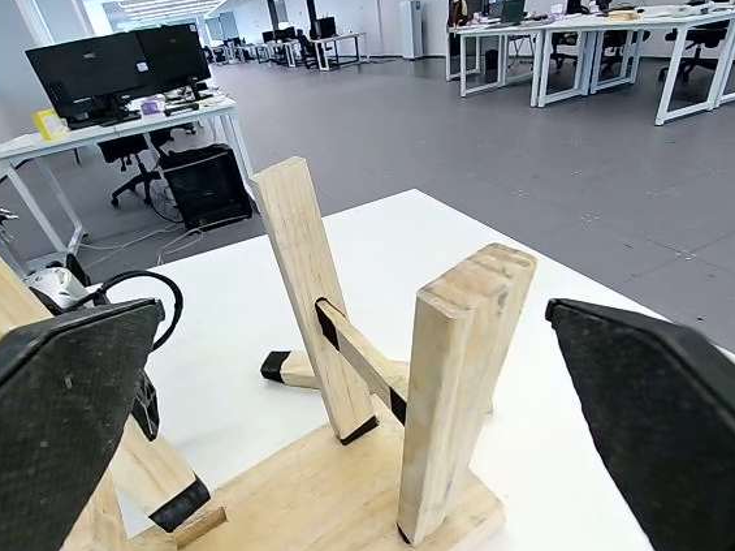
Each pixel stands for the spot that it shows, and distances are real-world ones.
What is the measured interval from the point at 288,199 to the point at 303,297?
0.060 m

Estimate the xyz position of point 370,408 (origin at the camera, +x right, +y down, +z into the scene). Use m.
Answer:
(0.002, 0.103, 0.303)

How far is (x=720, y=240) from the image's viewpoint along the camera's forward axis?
167.3cm

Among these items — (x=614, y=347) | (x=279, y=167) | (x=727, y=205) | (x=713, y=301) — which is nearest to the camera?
(x=614, y=347)

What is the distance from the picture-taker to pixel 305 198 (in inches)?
8.90

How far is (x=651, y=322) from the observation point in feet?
0.226

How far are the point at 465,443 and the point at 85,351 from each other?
165mm

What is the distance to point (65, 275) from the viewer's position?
32.6 cm

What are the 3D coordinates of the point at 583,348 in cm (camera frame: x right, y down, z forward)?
(4.6, 1.6, 8.5)

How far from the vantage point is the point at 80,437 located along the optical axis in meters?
0.069

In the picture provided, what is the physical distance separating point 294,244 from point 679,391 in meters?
0.194

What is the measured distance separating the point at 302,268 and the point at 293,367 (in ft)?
0.604

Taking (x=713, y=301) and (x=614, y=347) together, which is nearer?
(x=614, y=347)

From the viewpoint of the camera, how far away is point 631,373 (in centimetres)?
7.1

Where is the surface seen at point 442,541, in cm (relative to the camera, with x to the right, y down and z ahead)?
(4.5, 15.8, 23.2)

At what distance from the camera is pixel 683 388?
0.060 m

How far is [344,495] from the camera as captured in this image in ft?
0.871

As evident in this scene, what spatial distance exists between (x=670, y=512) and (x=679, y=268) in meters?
1.891

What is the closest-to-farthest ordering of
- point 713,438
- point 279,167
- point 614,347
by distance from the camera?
point 713,438 → point 614,347 → point 279,167

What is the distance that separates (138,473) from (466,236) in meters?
0.520

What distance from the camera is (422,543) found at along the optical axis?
232 millimetres

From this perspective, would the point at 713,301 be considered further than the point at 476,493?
Yes

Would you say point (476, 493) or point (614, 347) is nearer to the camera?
point (614, 347)
